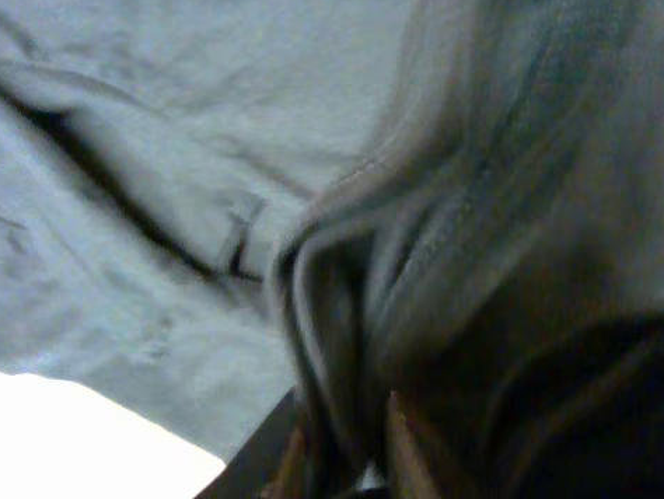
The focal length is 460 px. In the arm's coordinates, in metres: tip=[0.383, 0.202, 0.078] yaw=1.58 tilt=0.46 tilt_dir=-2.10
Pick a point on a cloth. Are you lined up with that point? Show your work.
Cloth: pixel (157, 115)
Going straight down, the gripper lands at: (346, 411)
Gap right in the picture: about -0.133 m
Gap up in the picture: about 0.070 m
Picture right, in the arm's axes = (cos(yaw), sin(yaw)) = (cos(1.58), sin(1.58)) = (-0.009, 1.000)
Picture up, in the arm's axes = (-sin(yaw), cos(yaw)) = (-1.000, -0.009)
Move = gap right * picture right + gap up * picture up = -0.133 * (-0.009, 1.000) + 0.070 * (-1.000, -0.009) = (-0.069, -0.134) m
Goal = tip + move = (0.383, 0.202) + (-0.069, -0.134) = (0.314, 0.068) m
Distance to move = sqrt((-0.069)^2 + (-0.134)^2) = 0.151 m
Lined up (within 0.02 m)? 0.151 >= 0.02, so no
